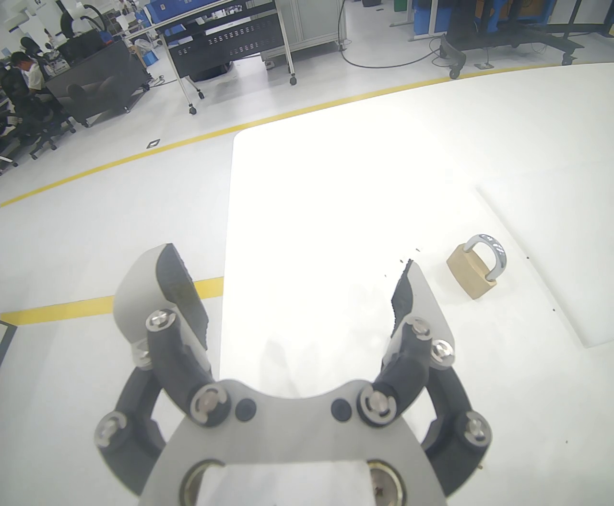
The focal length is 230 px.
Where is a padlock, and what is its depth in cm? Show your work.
Position in the image: (467, 268)
Edges: (464, 244), (495, 284)
Span in pixels = sqrt((495 - 464)^2 + (284 - 244)^2) = 51 px
Actual span ≈ 4.7 cm
Depth = focal length * actual span / span in pixels = 230 * 4.7 / 51 = 21.2 cm
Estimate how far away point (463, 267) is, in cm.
22.0
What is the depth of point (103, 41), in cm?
272.7
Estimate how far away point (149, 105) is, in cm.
290.9
